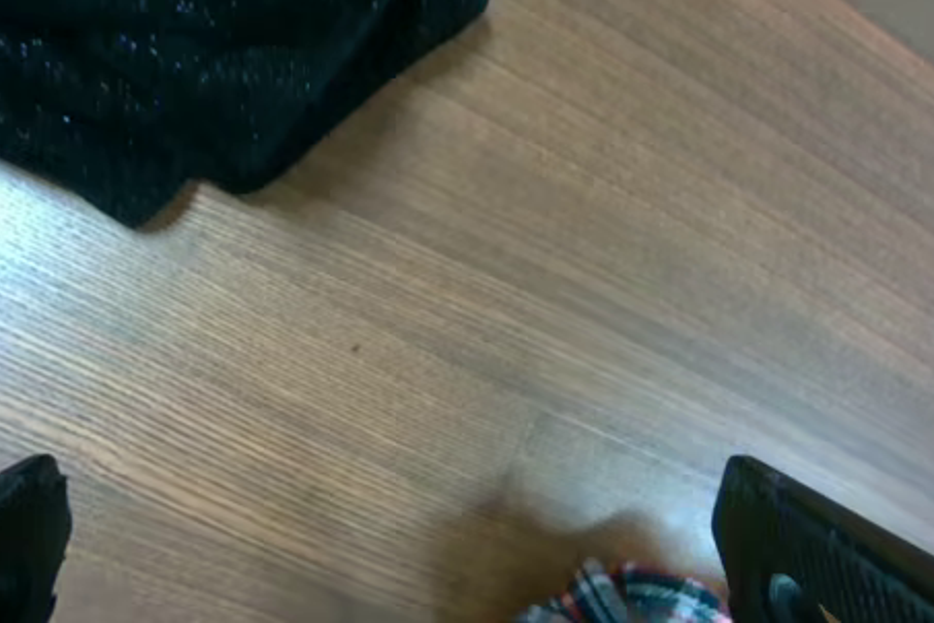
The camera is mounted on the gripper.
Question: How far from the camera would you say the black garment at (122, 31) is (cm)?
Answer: Approximately 21.0 cm.

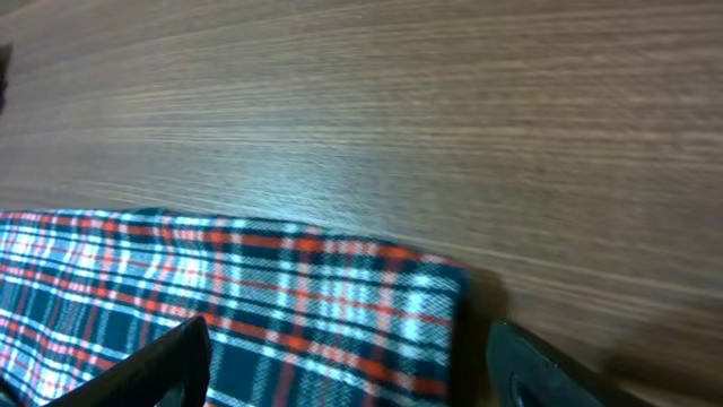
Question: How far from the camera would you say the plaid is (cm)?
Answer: Approximately 13.8 cm.

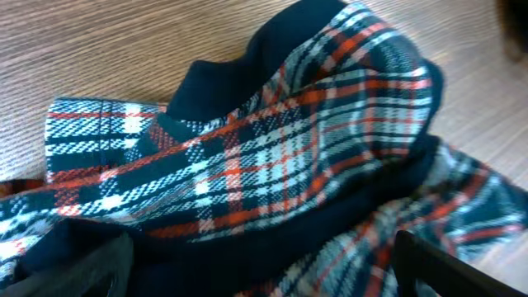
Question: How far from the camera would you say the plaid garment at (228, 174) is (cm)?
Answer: Approximately 12.2 cm.

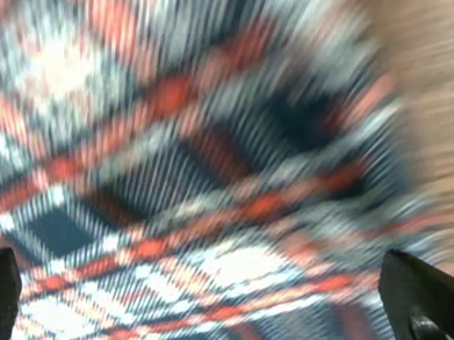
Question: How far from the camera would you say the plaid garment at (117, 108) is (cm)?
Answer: Approximately 8.9 cm.

